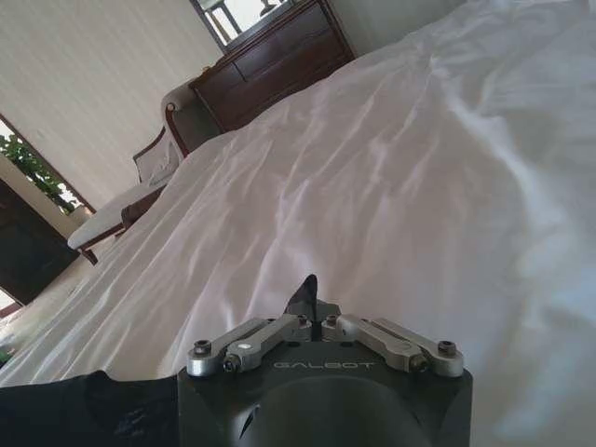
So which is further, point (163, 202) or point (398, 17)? point (398, 17)
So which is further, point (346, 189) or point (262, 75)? point (262, 75)
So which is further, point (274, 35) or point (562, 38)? point (274, 35)
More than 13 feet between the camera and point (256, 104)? no
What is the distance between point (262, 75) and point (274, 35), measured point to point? ~0.9 feet
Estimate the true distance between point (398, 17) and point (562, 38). ~8.7 feet
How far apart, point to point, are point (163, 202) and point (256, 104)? ~6.3 feet
